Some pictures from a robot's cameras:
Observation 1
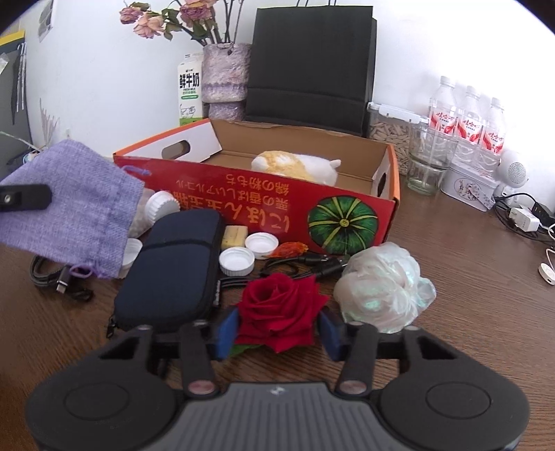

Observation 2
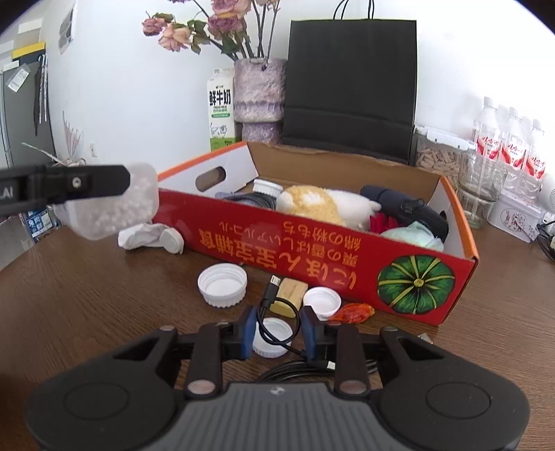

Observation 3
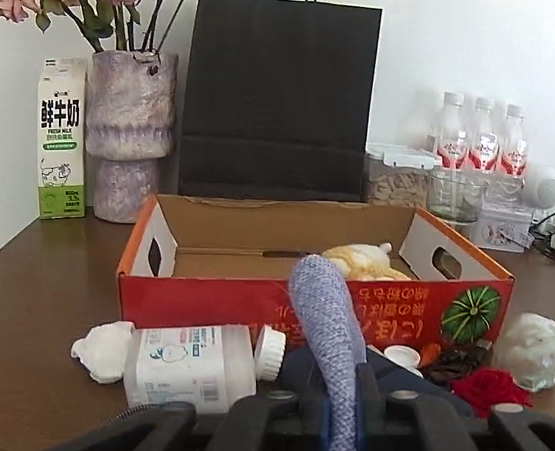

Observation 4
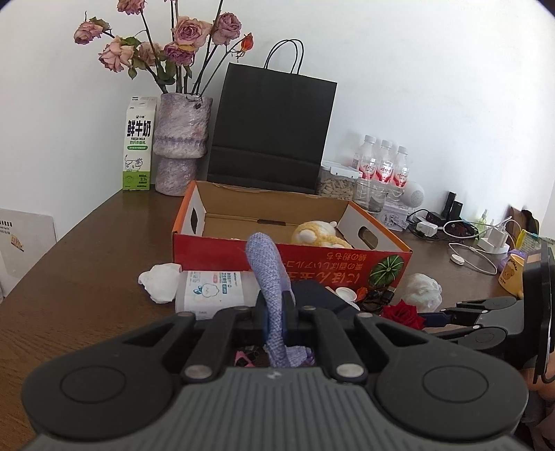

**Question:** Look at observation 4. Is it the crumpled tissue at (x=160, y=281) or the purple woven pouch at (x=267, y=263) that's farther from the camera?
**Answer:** the crumpled tissue

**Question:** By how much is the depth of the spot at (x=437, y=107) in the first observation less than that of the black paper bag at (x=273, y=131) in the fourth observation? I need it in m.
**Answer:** 0.174 meters

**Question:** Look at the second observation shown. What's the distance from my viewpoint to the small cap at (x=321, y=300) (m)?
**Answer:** 0.203 meters

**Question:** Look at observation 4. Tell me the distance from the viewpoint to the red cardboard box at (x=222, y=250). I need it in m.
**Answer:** 0.285 meters

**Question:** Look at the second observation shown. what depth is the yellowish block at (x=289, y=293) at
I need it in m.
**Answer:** 0.206 meters

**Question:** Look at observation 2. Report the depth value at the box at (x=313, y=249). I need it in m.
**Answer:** 0.199 meters

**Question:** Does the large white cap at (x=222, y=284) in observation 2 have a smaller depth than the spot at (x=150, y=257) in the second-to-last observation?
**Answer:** yes

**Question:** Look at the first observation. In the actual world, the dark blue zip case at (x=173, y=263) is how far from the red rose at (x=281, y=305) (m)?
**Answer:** 0.087 meters

